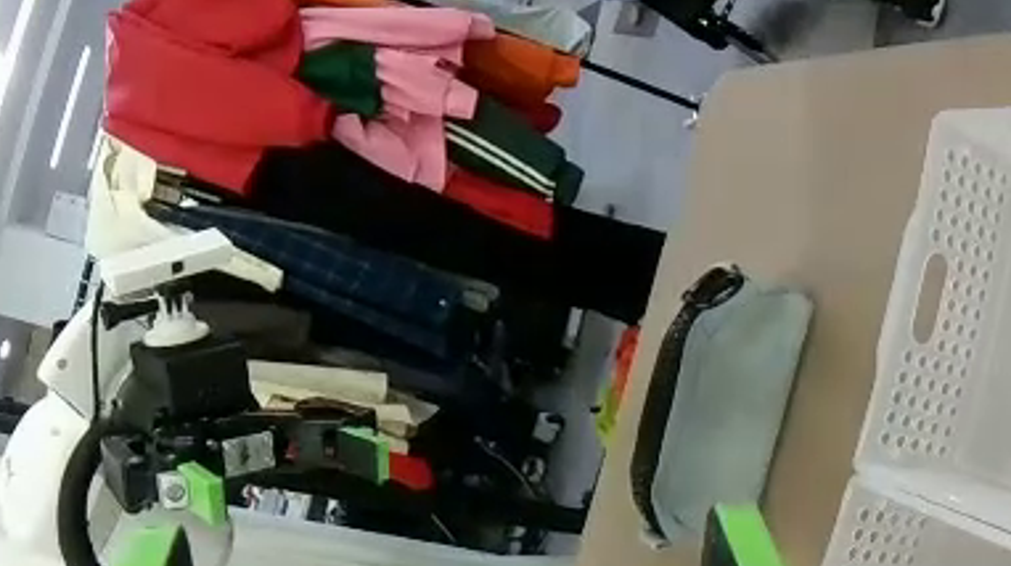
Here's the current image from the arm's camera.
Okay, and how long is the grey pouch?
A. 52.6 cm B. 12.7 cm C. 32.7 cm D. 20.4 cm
D.
